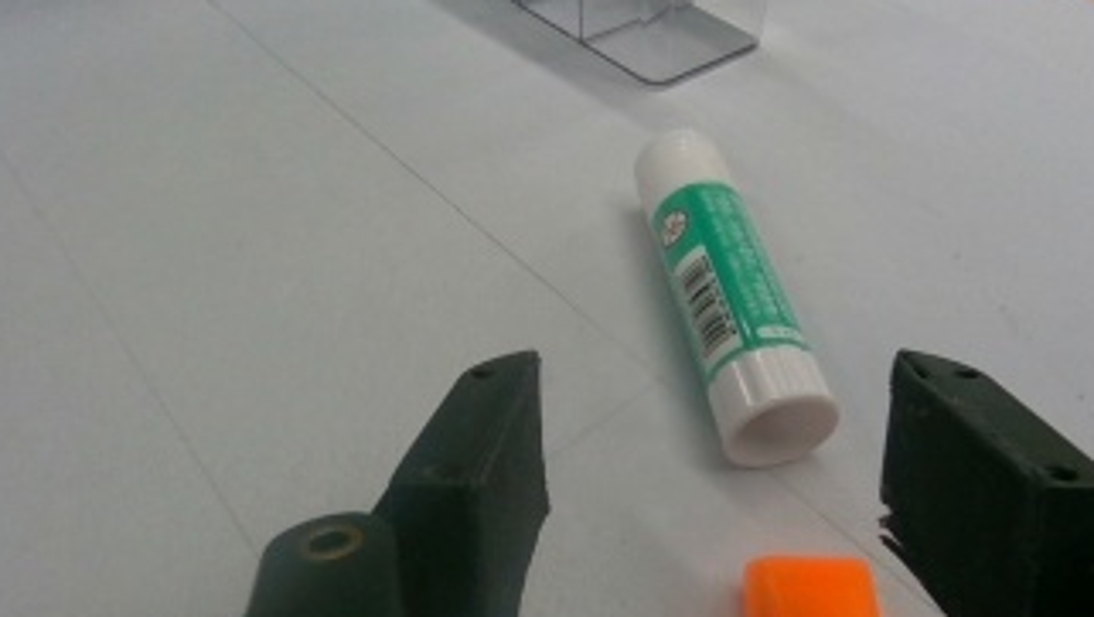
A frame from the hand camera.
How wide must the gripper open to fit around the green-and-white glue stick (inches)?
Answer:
0.9 inches
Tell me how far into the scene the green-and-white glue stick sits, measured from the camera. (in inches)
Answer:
6.5 inches
